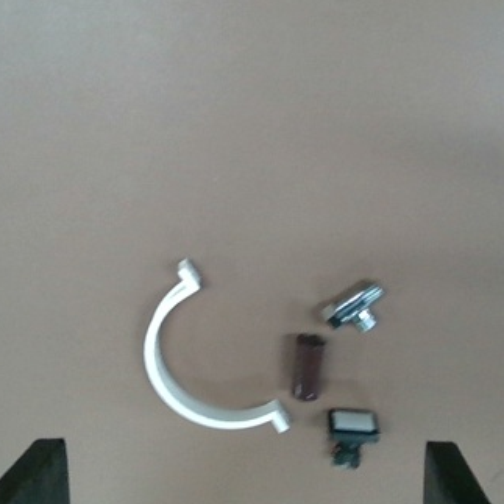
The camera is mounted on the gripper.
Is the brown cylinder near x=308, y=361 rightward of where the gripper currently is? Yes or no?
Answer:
yes
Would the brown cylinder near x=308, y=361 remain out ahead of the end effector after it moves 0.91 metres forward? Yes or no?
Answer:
no
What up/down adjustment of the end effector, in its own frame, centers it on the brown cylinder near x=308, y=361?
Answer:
0.086 metres down
